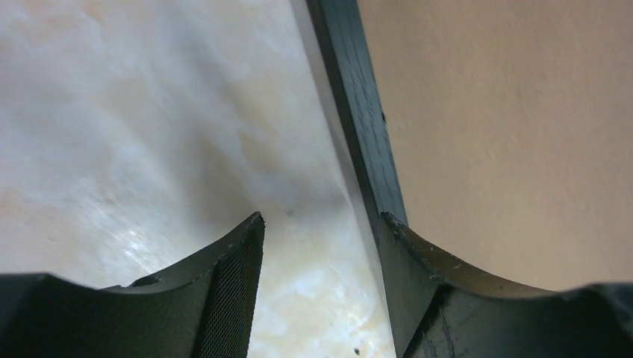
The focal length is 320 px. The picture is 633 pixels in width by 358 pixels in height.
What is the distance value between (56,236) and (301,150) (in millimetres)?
105

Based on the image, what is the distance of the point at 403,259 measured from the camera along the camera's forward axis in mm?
102

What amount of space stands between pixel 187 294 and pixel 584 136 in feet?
0.774

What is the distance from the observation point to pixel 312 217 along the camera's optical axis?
0.161 metres

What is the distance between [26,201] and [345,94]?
0.131 m

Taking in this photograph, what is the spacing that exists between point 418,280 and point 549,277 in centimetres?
21.1

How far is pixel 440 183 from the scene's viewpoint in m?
0.180

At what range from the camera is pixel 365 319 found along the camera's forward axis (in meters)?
0.195

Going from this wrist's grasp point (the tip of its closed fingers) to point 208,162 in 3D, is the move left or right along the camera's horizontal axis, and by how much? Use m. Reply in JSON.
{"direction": "left", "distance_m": 0.048}

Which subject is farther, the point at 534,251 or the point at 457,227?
the point at 534,251

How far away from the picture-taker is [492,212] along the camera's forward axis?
7.89 inches

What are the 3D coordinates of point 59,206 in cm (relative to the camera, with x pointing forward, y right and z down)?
(12.4, -10.2, 1.1)

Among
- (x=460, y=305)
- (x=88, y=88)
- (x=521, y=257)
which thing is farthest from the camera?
(x=521, y=257)

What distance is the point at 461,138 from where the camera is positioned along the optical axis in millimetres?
175

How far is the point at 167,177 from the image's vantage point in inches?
5.26

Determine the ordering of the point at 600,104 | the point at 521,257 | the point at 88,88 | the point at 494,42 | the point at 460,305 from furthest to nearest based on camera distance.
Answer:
the point at 521,257 → the point at 600,104 → the point at 494,42 → the point at 88,88 → the point at 460,305

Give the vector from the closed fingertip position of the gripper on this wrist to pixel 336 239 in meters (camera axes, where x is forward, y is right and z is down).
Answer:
(0.021, 0.008, 0.013)

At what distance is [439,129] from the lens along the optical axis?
6.66 inches

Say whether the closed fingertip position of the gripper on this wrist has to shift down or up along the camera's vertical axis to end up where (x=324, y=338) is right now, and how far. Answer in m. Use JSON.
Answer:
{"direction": "down", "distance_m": 0.075}

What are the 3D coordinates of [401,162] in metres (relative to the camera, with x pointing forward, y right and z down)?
(0.167, 0.041, -0.009)

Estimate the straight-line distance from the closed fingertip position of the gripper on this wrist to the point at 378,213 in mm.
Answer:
34

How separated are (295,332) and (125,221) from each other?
0.349 feet

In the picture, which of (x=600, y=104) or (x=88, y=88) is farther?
(x=600, y=104)

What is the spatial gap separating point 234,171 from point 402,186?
0.088 meters

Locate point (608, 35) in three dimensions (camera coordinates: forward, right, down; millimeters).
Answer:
(178, 160, -80)

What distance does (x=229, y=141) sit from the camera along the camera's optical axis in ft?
0.451

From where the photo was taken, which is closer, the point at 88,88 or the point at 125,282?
the point at 88,88
